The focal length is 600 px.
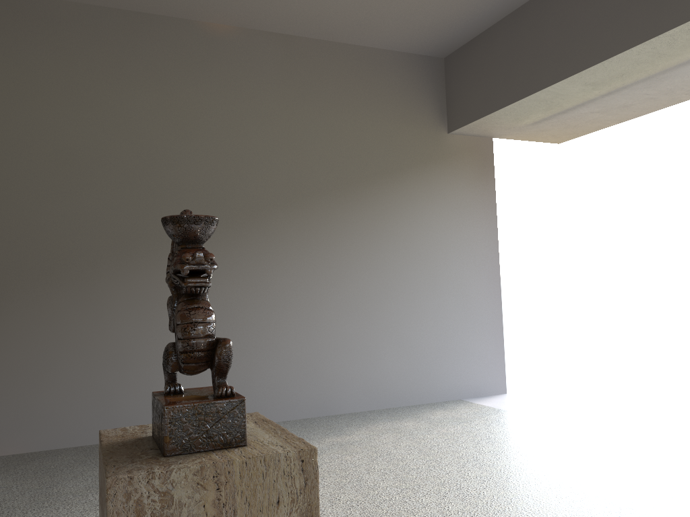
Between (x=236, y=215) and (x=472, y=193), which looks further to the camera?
(x=472, y=193)

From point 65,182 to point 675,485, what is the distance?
3.92 m

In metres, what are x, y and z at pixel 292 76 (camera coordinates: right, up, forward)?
(-0.41, 1.39, 4.72)

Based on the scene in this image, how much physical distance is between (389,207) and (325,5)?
1.64 metres

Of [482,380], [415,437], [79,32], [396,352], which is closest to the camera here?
[415,437]

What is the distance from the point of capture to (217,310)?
433 centimetres

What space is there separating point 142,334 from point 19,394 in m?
0.82

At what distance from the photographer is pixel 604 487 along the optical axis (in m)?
2.75

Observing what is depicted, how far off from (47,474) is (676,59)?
4.44 m

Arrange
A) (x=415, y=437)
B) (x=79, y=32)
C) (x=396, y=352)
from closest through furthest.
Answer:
1. (x=415, y=437)
2. (x=79, y=32)
3. (x=396, y=352)

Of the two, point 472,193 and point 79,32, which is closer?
point 79,32

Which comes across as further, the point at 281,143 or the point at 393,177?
the point at 393,177

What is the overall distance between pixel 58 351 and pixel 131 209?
1.05 meters

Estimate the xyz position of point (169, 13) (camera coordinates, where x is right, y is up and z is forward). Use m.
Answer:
(-1.27, 1.73, 4.31)

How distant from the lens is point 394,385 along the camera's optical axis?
4.86m

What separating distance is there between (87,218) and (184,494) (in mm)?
3615

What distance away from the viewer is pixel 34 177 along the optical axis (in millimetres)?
3919

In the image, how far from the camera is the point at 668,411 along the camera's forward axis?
4.32 m

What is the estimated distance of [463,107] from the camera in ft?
16.6

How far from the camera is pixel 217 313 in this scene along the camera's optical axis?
4.33 m

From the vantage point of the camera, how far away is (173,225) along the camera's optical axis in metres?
0.94

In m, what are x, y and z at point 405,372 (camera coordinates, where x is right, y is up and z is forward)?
(0.50, -0.99, 4.91)

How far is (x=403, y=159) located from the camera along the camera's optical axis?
5.07m
